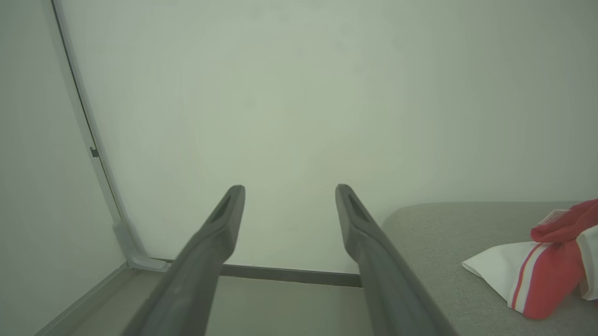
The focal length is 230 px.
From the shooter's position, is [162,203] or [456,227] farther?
[162,203]

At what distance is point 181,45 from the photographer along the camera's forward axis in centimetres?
54.1

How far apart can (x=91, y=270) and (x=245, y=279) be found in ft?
1.572

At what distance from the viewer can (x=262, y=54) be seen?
51.6 centimetres

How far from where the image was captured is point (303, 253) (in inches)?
27.61

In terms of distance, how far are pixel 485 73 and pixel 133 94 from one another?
33.78 inches

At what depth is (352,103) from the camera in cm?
51.7

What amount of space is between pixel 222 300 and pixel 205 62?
2.218ft

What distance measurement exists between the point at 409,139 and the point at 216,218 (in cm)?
53.0

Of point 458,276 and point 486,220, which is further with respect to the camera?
point 486,220

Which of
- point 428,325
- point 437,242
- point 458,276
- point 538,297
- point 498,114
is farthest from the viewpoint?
point 498,114

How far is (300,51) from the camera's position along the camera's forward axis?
498 mm

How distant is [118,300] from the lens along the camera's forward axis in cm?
71.0

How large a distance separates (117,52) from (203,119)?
29.4 cm

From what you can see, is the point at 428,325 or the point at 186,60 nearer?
the point at 428,325

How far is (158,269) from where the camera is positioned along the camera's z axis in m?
0.764

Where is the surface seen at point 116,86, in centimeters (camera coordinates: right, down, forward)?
(-51.7, -28.2, 61.4)

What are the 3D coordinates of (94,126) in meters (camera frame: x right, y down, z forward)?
(-0.637, -0.185, 0.672)

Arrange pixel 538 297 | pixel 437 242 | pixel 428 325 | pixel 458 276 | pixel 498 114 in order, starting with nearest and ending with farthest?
pixel 428 325 < pixel 538 297 < pixel 458 276 < pixel 437 242 < pixel 498 114

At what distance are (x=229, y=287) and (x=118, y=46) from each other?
76.9 centimetres

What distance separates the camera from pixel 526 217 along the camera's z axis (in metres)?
0.386

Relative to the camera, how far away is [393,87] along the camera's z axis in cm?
48.8

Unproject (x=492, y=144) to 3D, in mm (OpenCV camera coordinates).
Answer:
(425, -92, 486)
